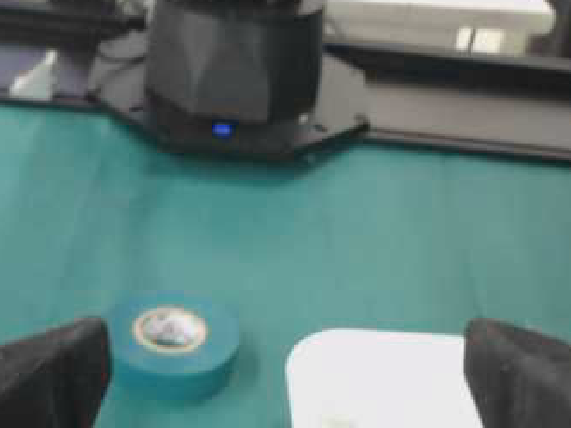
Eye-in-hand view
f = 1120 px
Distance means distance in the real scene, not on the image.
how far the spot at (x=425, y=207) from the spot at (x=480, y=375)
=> 611 mm.
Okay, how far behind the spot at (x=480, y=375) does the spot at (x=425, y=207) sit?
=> 607 mm.
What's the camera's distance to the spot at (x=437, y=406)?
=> 551 mm.
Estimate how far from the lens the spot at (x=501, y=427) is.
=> 140 mm.
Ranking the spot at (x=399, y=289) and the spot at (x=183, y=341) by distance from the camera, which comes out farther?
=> The spot at (x=399, y=289).
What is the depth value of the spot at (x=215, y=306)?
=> 592 mm.
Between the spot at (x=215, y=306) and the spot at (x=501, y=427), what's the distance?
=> 457 mm.
